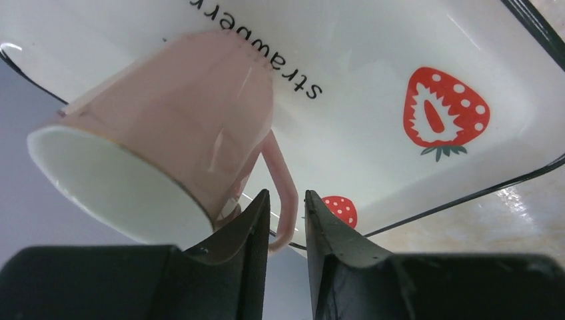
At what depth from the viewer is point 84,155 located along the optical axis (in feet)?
0.383

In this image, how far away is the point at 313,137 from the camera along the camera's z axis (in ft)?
0.705

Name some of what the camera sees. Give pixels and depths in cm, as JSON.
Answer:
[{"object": "pink cup", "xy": [173, 113], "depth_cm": 12.3}, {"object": "white strawberry tray", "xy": [373, 60], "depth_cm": 16.2}]

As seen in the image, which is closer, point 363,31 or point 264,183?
point 363,31

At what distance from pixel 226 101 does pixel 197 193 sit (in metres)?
0.053

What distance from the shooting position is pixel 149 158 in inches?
4.22

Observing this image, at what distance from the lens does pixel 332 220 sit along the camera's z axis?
107 mm

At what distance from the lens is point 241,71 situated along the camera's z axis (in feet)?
0.546

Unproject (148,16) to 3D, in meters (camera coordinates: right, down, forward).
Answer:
(-0.090, -0.093, 0.185)

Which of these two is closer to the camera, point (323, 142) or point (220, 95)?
point (220, 95)

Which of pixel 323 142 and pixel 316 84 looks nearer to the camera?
pixel 316 84

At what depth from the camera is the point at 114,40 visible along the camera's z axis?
20.6 centimetres

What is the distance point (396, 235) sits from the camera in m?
0.277

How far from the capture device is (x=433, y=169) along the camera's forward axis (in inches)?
7.97

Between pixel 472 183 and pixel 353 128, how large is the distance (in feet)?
0.286

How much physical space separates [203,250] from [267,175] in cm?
19.3

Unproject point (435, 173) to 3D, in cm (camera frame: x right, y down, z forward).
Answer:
(10.5, 0.9, 20.4)

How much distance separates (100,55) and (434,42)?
23.2 centimetres
